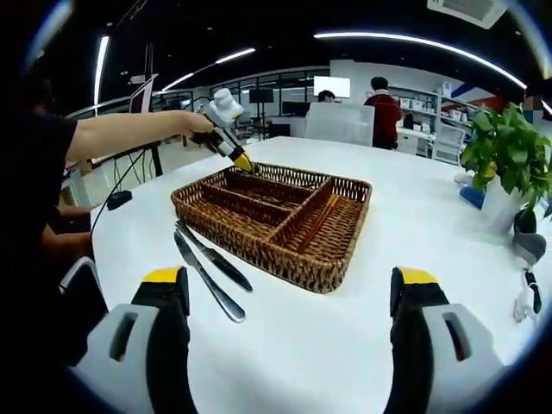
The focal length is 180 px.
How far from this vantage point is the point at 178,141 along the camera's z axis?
5.075 metres

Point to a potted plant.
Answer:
[507, 147]

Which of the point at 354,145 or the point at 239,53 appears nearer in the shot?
the point at 354,145

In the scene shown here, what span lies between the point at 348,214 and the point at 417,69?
16.754 feet

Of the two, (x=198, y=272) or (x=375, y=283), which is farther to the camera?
(x=198, y=272)

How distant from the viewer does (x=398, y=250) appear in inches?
9.53

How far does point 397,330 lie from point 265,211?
0.876 ft

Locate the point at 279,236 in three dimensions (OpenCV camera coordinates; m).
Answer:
(-0.007, 0.058, 0.243)

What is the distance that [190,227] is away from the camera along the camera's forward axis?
0.311m

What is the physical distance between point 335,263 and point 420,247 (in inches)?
7.58

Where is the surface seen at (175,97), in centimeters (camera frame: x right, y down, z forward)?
(-371.5, -327.7, 474.3)

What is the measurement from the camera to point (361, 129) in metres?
1.018

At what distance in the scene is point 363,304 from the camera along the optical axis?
0.170 meters

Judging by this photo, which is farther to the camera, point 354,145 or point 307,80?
point 307,80

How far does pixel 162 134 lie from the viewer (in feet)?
1.056

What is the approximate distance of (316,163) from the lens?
65.3 centimetres

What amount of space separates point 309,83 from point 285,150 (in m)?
4.804

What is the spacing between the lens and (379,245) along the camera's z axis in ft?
0.851
